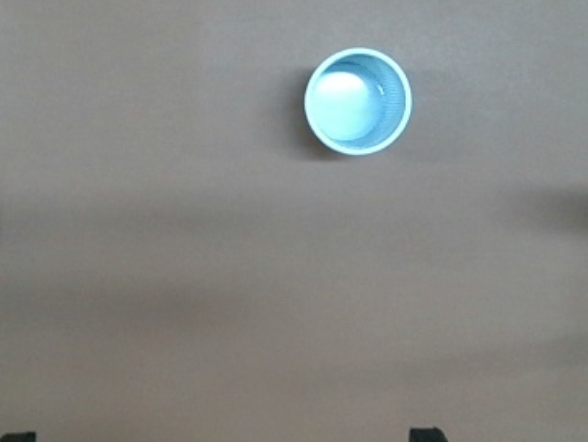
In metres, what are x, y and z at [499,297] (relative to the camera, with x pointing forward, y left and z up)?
(0.664, -0.212, -0.079)

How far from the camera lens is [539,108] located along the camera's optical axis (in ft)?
2.076

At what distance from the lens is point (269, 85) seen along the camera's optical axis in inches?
24.60

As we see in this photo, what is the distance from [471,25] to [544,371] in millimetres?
366

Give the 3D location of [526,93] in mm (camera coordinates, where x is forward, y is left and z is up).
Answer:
(630, -230, 126)

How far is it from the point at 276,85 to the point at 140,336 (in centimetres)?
29.8

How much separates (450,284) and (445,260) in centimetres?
2.7

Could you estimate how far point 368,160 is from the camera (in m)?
0.639

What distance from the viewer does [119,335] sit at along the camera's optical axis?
664mm

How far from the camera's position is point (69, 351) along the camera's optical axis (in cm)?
66.7

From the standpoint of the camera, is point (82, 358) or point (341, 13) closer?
point (341, 13)

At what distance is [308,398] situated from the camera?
26.73 inches

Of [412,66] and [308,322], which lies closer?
[412,66]

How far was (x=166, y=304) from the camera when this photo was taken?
2.164ft

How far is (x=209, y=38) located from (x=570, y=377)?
0.514 meters

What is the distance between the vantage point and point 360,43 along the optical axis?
0.620 m

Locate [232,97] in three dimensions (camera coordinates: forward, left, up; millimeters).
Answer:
(626, 62, 124)

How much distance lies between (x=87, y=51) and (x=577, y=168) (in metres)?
0.505

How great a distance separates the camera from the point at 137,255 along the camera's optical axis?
2.135 ft

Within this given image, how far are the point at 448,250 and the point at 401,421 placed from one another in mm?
192
